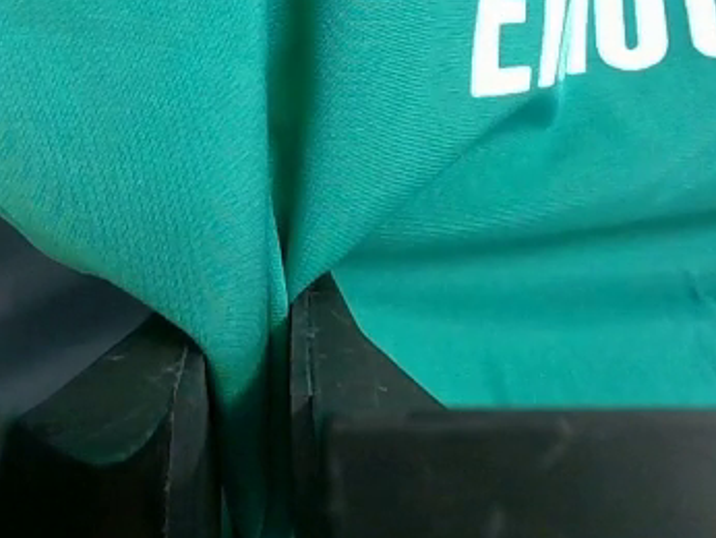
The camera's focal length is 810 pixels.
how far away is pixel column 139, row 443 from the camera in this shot About 6.8 centimetres.
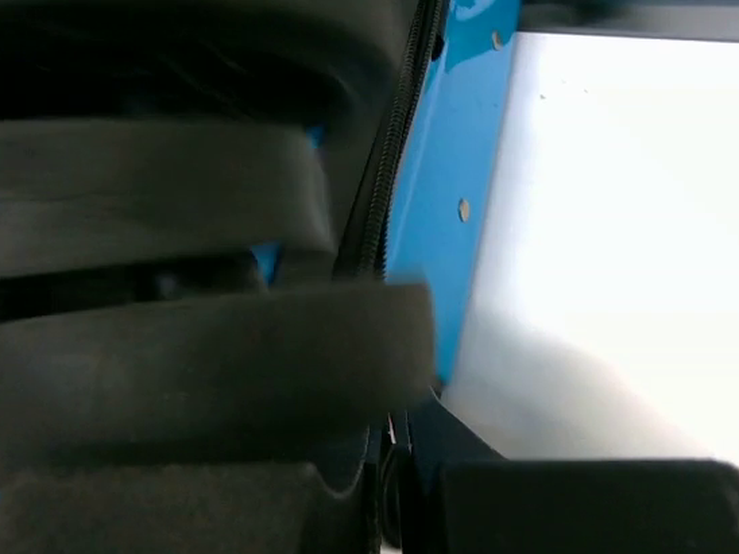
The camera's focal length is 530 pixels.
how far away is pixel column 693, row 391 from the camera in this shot About 18.1 centimetres.
